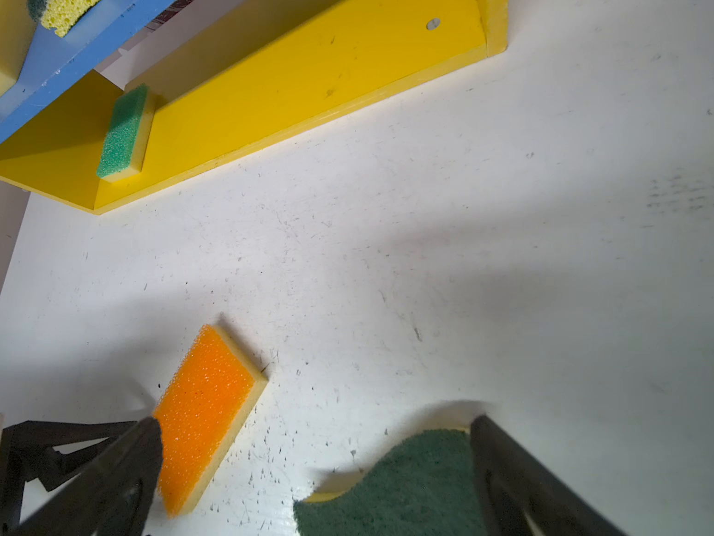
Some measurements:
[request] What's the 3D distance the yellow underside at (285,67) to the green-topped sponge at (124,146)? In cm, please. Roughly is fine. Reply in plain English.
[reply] The direct distance between the yellow underside at (285,67) and the green-topped sponge at (124,146) works out to 23cm.
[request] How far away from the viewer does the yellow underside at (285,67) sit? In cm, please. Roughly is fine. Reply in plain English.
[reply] In camera coordinates, the yellow underside at (285,67) has a depth of 31cm.
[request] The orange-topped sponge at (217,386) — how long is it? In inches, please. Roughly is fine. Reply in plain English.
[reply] A ruler laid along the orange-topped sponge at (217,386) would read about 5in.
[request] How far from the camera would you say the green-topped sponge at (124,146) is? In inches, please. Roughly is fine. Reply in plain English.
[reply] From the viewpoint of this photo, the green-topped sponge at (124,146) is 15in away.
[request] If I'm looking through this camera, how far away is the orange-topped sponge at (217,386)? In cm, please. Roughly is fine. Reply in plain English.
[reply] The estimated depth of the orange-topped sponge at (217,386) from the camera is 24cm.
